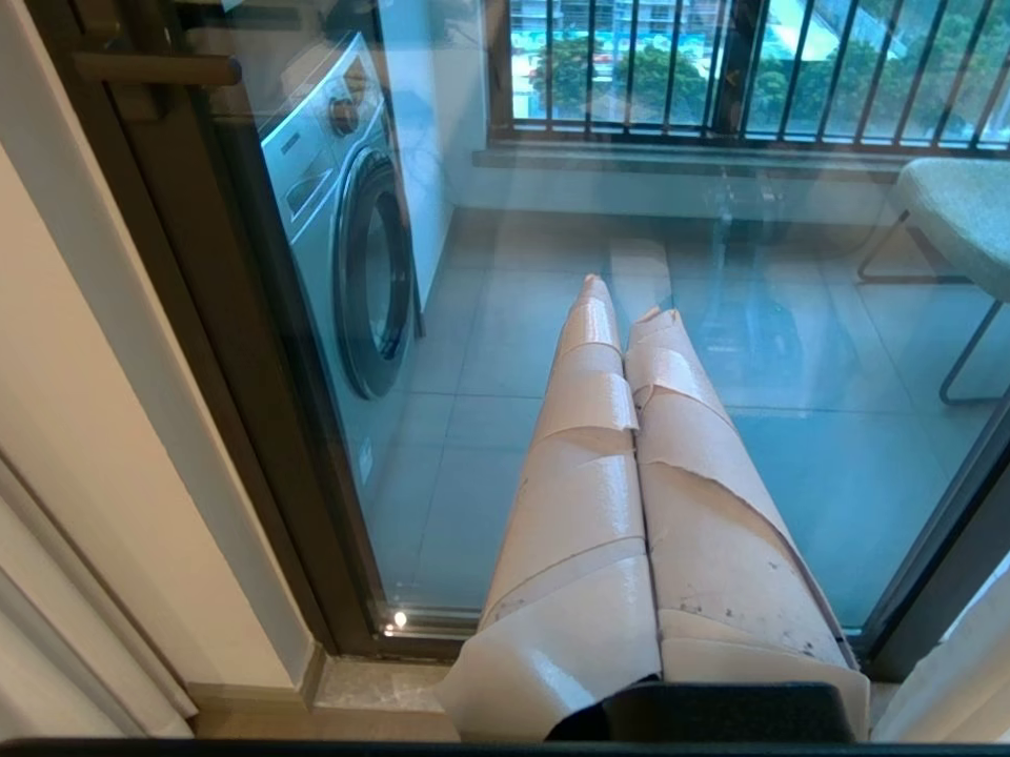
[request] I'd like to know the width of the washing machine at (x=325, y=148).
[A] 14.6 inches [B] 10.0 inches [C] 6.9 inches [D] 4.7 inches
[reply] [D]
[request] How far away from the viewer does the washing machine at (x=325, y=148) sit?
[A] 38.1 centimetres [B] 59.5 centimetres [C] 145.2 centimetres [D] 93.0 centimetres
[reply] [B]
